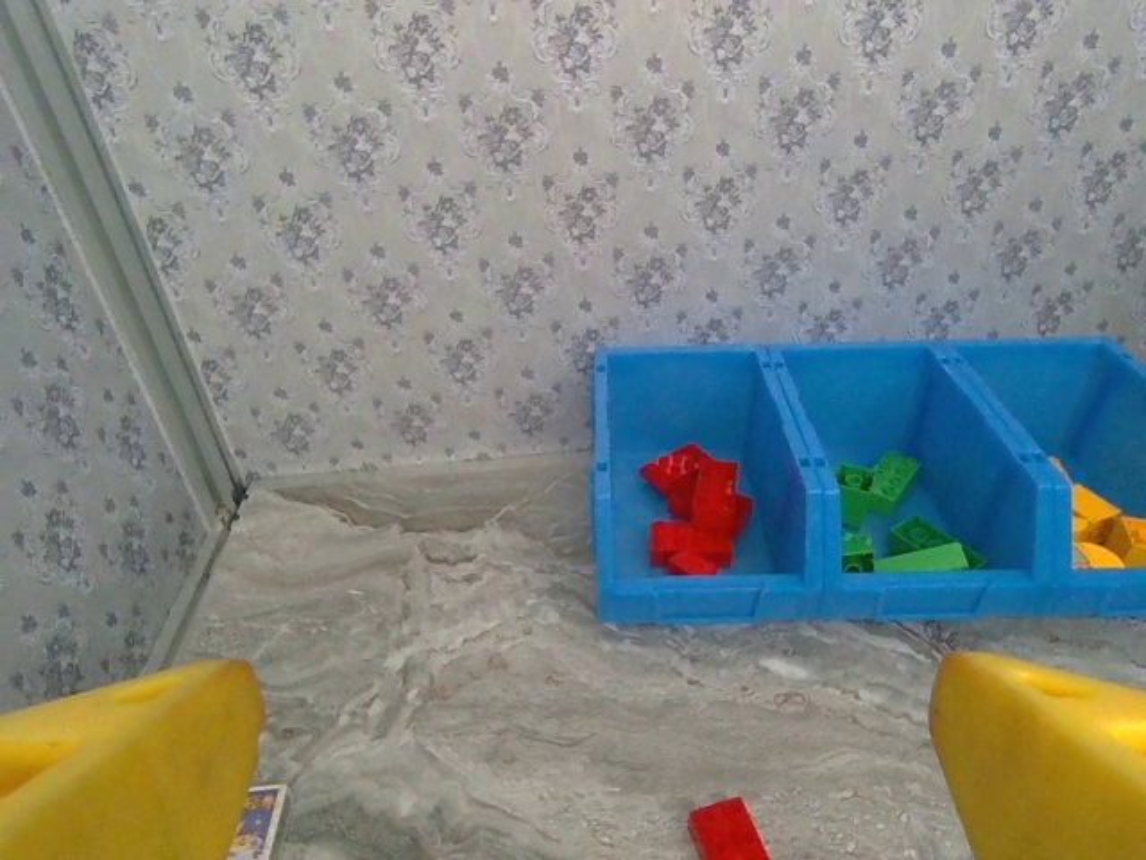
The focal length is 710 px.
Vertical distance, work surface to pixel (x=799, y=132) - 28.5 centimetres
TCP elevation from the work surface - 33.8 centimetres
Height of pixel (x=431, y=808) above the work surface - 0.0 centimetres
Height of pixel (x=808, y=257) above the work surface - 17.6 centimetres
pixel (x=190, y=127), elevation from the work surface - 31.6 centimetres
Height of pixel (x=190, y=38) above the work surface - 37.5 centimetres
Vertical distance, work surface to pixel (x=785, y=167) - 25.7 centimetres
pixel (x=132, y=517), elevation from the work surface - 4.9 centimetres
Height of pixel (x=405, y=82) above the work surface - 33.7 centimetres
